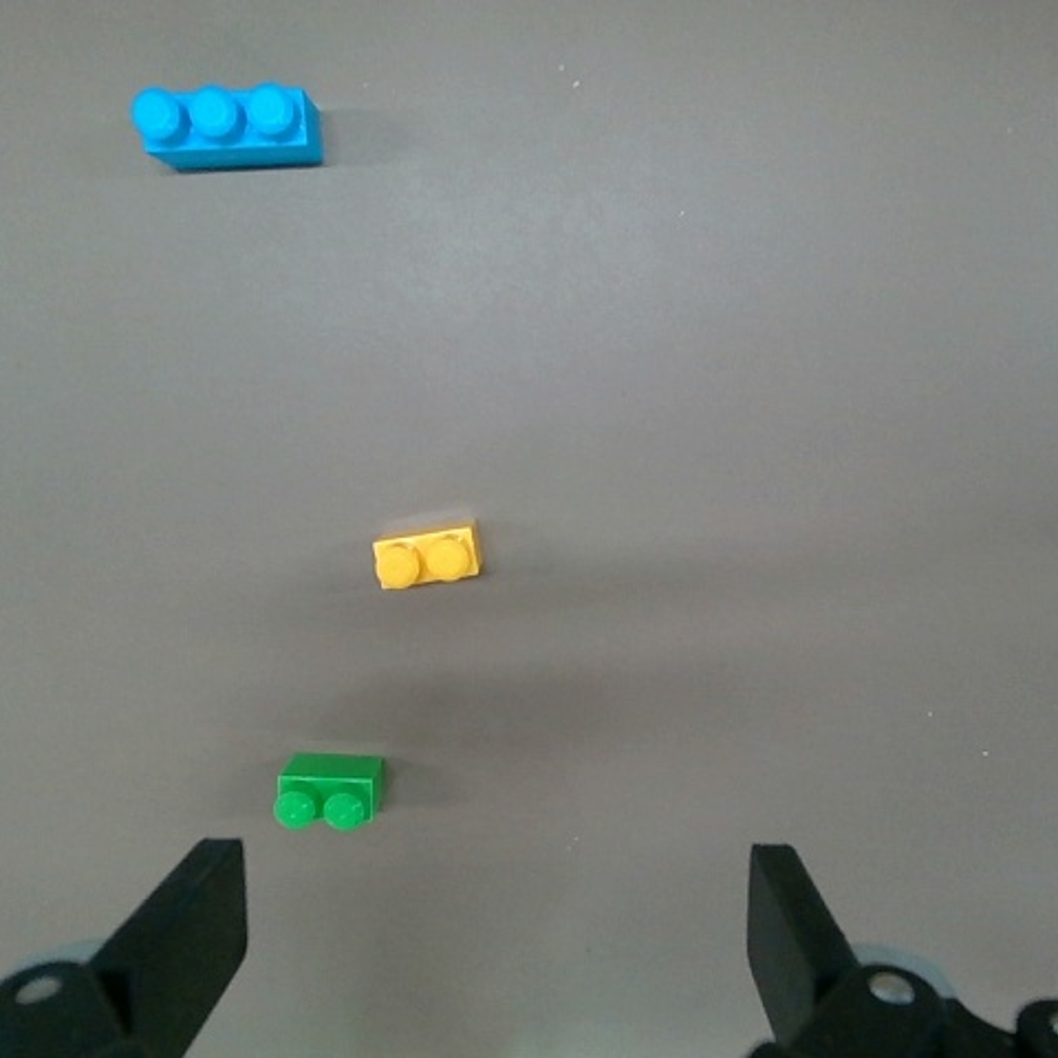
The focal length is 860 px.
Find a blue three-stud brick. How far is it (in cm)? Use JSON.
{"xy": [230, 124], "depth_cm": 47.8}
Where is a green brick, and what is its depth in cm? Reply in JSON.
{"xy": [329, 790], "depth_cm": 56.0}
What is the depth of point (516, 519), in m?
0.57
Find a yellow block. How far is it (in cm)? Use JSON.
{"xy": [430, 558], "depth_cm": 53.0}
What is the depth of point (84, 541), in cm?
56.4
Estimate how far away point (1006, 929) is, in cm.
63.9
